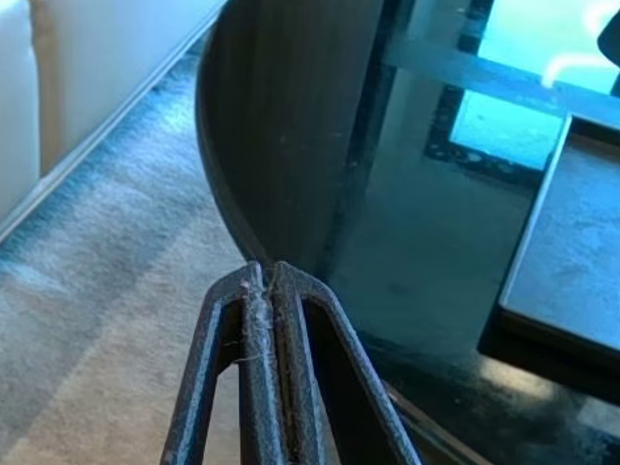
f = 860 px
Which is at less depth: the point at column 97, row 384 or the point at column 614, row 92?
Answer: the point at column 614, row 92
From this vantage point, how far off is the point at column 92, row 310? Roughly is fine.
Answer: 44 inches
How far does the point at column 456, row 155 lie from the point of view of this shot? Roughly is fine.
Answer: 27 inches
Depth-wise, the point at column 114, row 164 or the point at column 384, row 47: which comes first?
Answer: the point at column 384, row 47
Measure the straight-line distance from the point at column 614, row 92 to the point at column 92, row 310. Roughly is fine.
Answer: 26 inches
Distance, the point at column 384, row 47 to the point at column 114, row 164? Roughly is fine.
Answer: 26 inches
